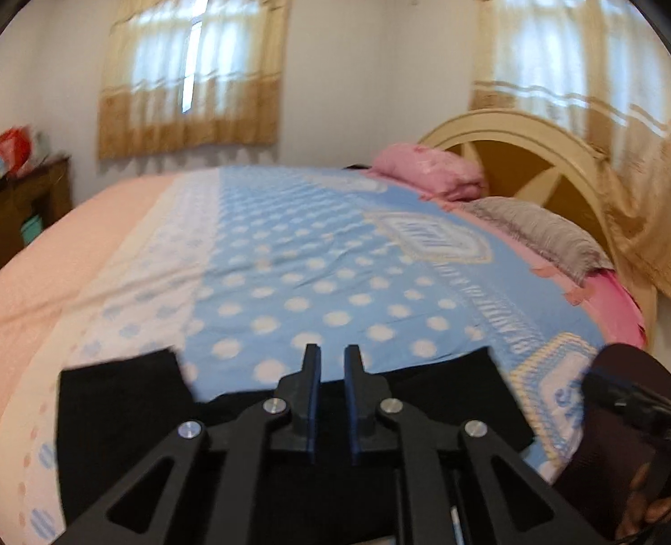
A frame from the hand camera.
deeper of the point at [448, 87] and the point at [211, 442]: point at [448, 87]
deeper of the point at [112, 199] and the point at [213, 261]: point at [112, 199]
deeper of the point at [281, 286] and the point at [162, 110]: point at [162, 110]
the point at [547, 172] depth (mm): 964
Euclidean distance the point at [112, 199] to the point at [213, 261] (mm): 789
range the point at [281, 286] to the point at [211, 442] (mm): 354
